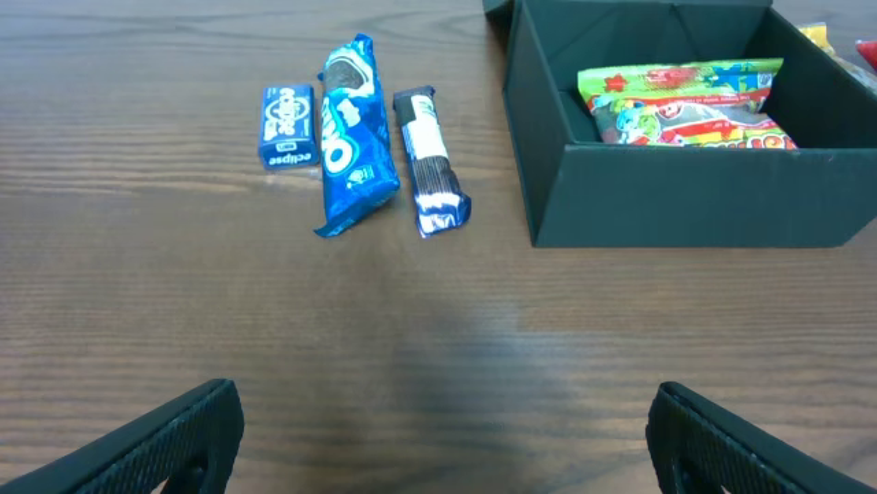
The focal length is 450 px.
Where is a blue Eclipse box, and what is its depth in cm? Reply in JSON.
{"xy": [288, 142], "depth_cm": 30.4}
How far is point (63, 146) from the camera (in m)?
0.33
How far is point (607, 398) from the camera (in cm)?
22.1
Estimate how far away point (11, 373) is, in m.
0.22
